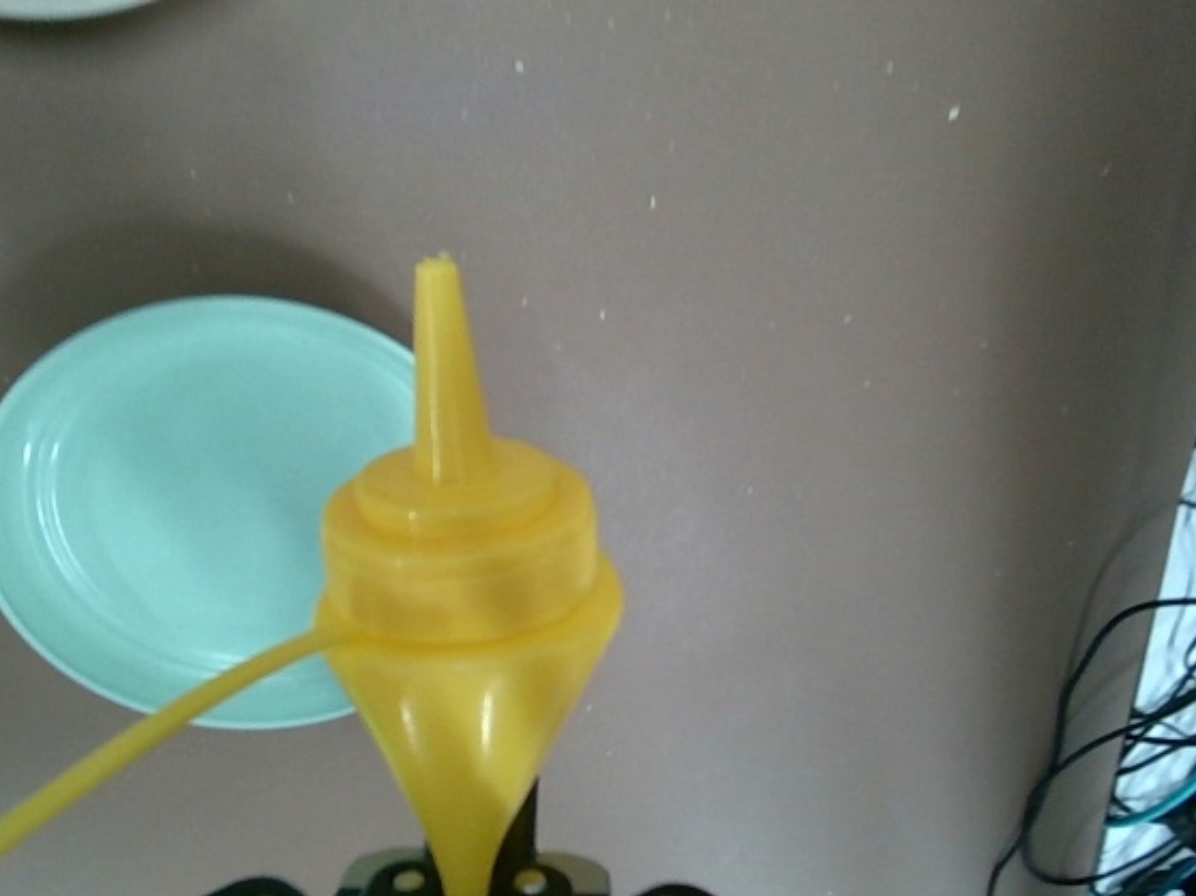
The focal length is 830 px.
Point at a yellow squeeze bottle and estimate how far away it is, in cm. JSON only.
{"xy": [470, 579], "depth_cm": 11.0}
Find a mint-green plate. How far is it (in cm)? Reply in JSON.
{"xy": [161, 466], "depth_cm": 32.2}
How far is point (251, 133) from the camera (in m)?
0.27
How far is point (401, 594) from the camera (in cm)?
11.0
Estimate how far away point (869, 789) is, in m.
0.57
